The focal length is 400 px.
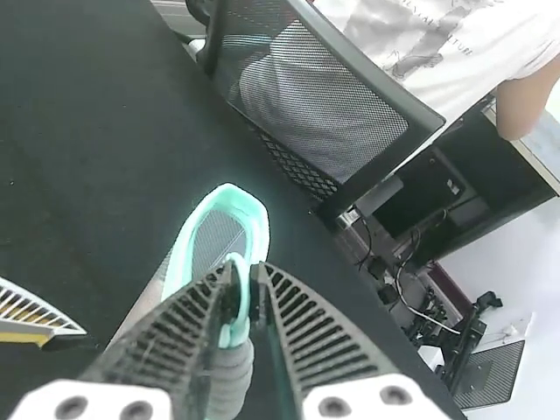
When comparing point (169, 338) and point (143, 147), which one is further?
point (143, 147)

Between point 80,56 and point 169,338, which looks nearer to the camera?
point 169,338

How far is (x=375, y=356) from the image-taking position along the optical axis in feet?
0.29

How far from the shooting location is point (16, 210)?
0.36m

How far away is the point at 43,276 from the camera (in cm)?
33.8

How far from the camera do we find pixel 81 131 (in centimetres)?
44.1

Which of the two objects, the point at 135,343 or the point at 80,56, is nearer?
the point at 135,343

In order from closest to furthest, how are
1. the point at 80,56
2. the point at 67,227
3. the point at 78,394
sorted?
the point at 78,394 → the point at 67,227 → the point at 80,56

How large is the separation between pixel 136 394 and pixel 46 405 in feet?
0.05

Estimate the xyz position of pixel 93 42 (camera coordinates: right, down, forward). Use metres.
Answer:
(-0.240, -0.214, 0.528)

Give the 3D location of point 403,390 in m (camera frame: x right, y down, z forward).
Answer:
(0.025, 0.037, 0.078)

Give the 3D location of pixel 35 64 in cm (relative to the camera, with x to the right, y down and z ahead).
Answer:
(-27.8, -16.2, 46.2)

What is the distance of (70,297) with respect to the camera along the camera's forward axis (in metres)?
0.34

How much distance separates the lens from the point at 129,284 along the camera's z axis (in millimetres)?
371

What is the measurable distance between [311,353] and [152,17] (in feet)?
2.14

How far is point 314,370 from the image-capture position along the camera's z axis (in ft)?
0.29

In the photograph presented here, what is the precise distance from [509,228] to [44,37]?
1591 mm

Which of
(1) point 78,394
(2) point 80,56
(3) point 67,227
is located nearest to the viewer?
(1) point 78,394

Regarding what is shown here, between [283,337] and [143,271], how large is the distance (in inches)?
12.54

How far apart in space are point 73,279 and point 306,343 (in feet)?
1.03

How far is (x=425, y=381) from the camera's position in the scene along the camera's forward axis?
50.0cm

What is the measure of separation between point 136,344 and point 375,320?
0.47 meters

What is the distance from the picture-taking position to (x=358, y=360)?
0.292 ft
